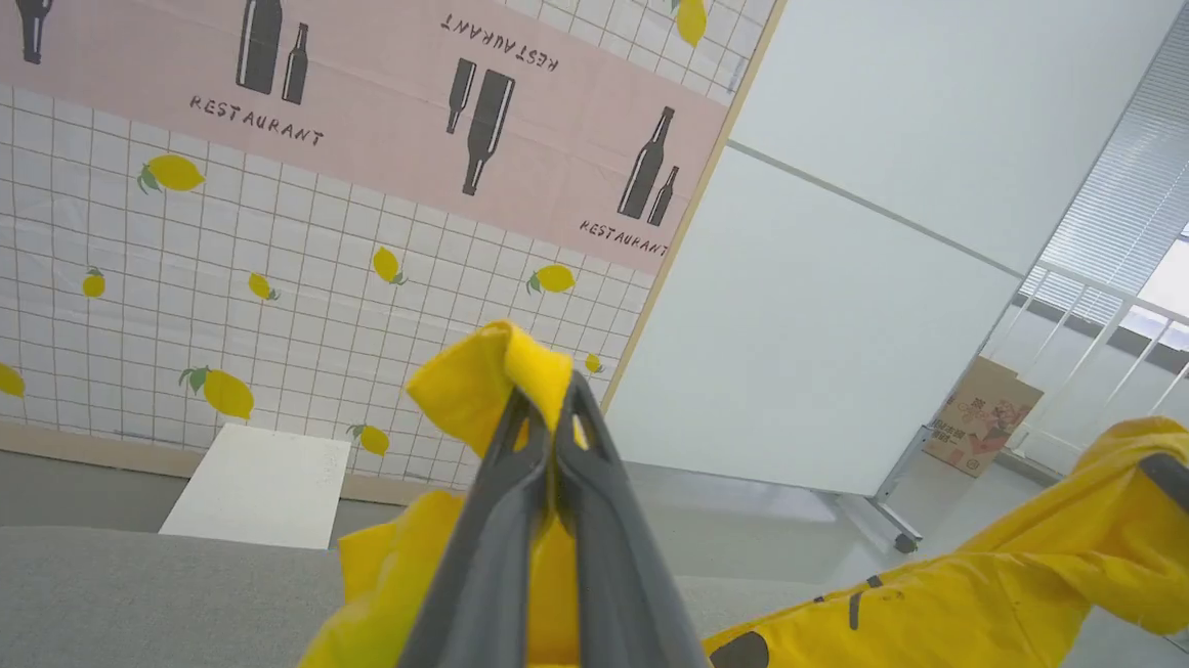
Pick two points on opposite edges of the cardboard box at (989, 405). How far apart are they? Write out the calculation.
Physical span ≈ 47.3 cm
Opposite edges: (951, 465), (1012, 371)
Span in pixels = √((1012 − 951)² + (465 − 371)²) = 112 px
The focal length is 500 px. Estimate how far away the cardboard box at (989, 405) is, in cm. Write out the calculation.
Distance from the camera = focal length × physical span ÷ span in pixels = 500 × 47.3 ÷ 112 = 211.2 cm
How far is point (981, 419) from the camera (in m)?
2.045
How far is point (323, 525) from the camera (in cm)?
75.9
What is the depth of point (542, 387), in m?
0.092
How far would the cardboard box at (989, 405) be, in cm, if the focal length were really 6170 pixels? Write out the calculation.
Distance from the camera = focal length × physical span ÷ span in pixels = 6170 × 47.3 ÷ 112 = 2605.7 cm
